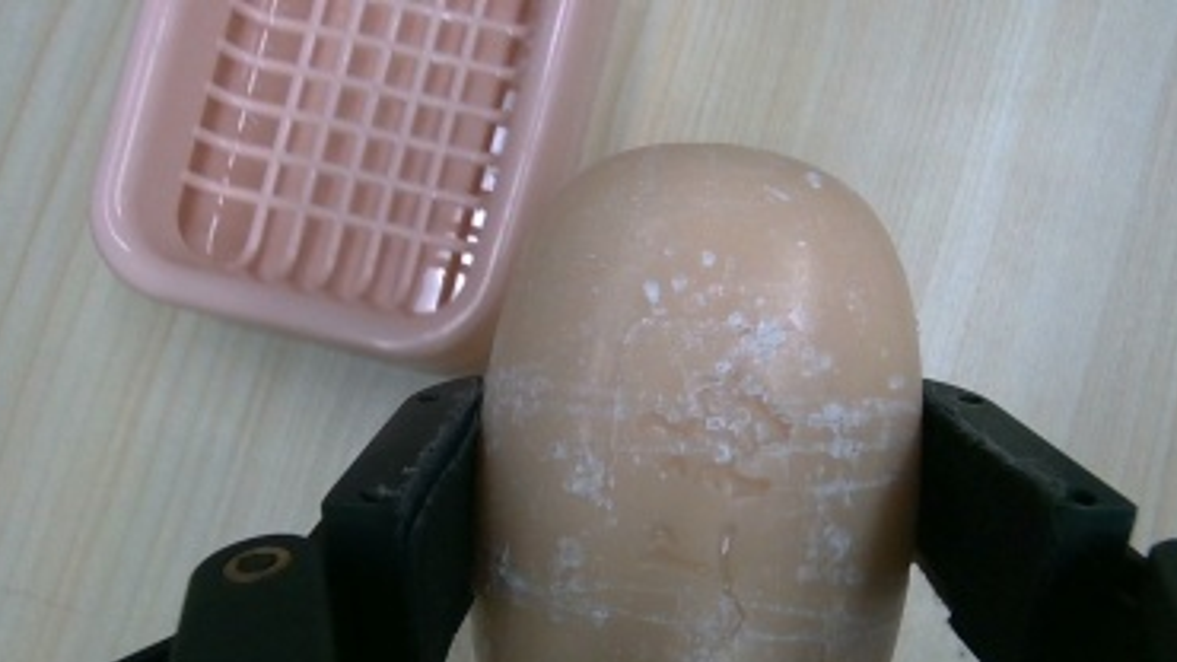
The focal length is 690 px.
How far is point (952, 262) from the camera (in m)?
0.162
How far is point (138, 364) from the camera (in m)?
0.165
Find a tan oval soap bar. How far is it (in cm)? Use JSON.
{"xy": [701, 389], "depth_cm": 7.4}
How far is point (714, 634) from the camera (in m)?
0.075
